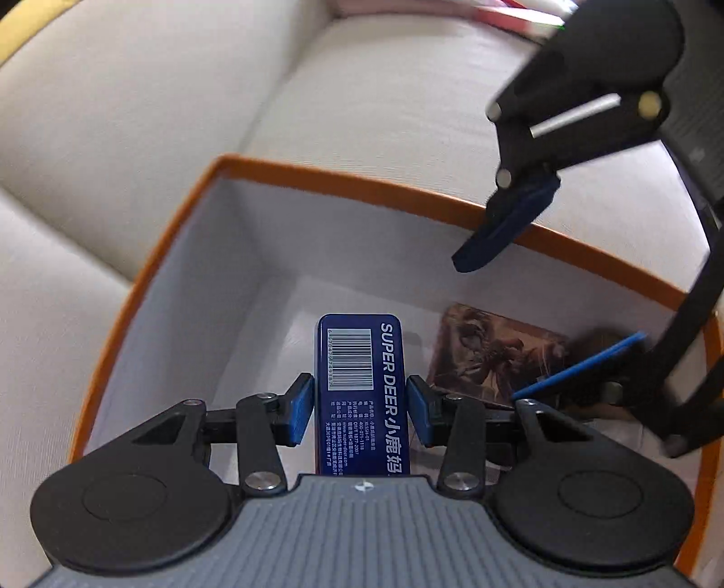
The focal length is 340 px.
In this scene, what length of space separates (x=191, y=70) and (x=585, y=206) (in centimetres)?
41.1

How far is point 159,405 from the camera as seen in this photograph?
0.133 m

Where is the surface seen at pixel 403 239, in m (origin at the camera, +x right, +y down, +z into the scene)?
(0.020, -0.034, 0.170)

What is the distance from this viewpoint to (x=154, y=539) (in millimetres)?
38

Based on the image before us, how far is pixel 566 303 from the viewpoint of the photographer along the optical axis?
167mm

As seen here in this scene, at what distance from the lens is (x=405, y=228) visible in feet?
0.531

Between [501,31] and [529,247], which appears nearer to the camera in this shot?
[529,247]

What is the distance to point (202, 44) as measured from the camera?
0.254 m

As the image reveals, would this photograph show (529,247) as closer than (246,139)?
Yes

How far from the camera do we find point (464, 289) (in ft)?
0.635

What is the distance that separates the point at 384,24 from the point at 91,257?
0.553m

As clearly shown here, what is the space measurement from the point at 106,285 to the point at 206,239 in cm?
14.2

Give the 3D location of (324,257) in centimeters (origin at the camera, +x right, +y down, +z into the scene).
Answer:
(-2.5, -3.1, 20.8)

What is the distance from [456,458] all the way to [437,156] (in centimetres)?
27.2

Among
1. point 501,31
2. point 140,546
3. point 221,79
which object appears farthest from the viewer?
point 501,31

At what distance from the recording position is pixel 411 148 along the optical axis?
284 millimetres

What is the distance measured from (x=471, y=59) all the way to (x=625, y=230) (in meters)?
0.291

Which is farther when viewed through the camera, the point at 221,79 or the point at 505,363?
the point at 221,79

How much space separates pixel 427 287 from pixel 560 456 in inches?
5.82

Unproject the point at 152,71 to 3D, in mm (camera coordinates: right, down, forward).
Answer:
(-203, -225, 213)

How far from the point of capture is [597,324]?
17.1cm

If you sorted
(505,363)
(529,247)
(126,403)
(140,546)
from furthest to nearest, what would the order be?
(505,363) > (529,247) > (126,403) > (140,546)

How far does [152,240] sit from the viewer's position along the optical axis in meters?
0.248
